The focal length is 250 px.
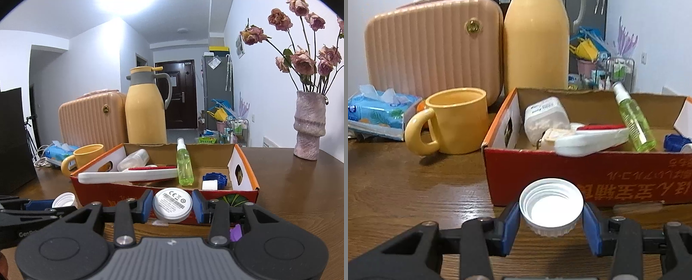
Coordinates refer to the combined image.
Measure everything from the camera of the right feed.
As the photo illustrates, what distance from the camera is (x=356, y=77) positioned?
8.570ft

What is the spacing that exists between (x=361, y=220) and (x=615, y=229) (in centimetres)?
27.1

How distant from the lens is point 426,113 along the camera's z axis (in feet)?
1.107

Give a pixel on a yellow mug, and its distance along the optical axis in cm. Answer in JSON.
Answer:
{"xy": [455, 126], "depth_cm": 35.1}

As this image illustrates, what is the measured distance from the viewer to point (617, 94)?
394 mm

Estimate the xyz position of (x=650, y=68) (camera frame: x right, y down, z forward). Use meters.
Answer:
(0.930, -0.531, 1.623)

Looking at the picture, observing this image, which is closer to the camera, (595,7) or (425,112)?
(425,112)

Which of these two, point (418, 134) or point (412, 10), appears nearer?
point (418, 134)

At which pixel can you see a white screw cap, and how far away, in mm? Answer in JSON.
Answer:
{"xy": [551, 206], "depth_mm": 155}

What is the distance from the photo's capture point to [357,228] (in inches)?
9.00

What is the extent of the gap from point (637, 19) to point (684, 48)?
2.550ft

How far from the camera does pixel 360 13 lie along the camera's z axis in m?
2.287

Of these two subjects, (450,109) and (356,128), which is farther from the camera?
(356,128)

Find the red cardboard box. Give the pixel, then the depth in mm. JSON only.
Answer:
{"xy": [586, 177], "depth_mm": 233}

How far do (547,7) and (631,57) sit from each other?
1.829 m

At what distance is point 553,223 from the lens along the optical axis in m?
0.143

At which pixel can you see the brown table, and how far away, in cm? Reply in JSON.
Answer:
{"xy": [384, 190], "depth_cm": 29.2}

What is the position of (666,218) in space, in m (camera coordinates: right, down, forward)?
(0.152, 0.083, 0.226)

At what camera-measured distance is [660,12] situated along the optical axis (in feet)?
4.537

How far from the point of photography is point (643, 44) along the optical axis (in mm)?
1708

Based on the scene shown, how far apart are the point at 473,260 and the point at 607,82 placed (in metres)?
2.125
